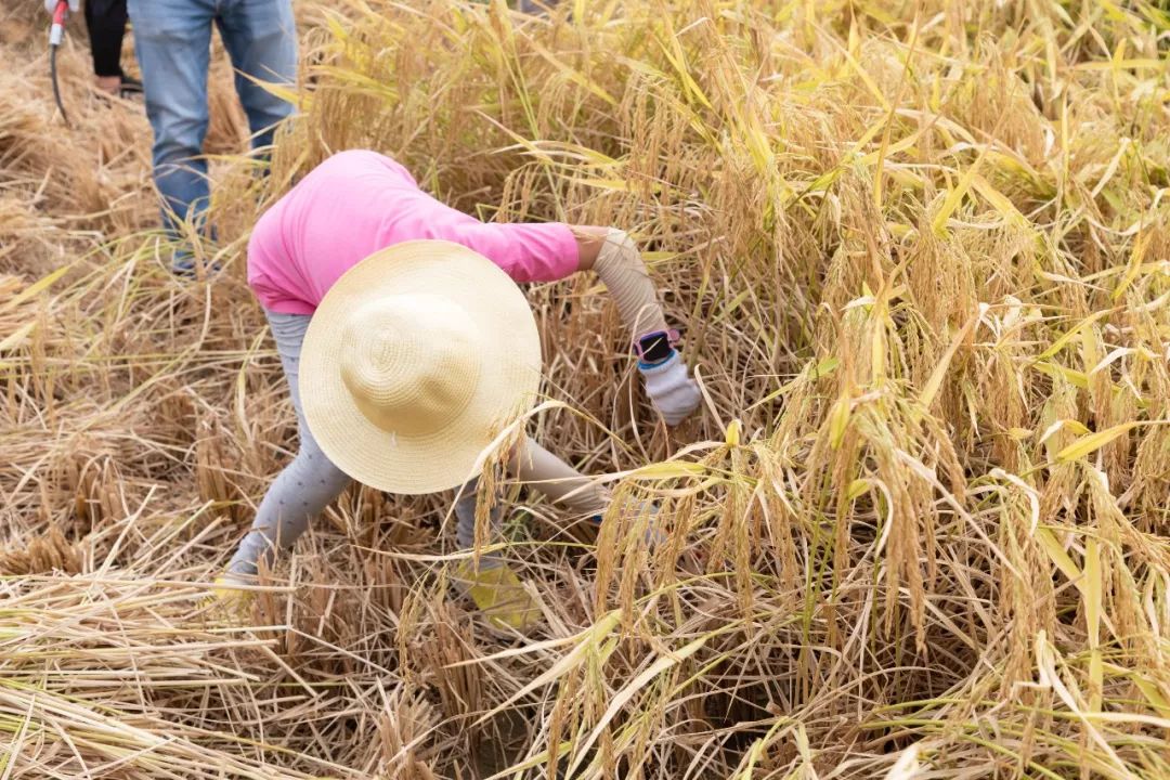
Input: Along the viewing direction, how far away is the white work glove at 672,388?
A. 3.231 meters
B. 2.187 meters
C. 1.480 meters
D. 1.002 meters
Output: A
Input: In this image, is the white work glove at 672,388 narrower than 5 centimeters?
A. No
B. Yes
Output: A
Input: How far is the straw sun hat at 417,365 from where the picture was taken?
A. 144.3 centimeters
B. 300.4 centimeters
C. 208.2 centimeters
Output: B
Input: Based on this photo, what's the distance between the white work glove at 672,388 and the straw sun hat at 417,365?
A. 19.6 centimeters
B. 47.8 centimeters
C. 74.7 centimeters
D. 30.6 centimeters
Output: B
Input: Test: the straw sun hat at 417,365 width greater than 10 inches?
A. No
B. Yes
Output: B
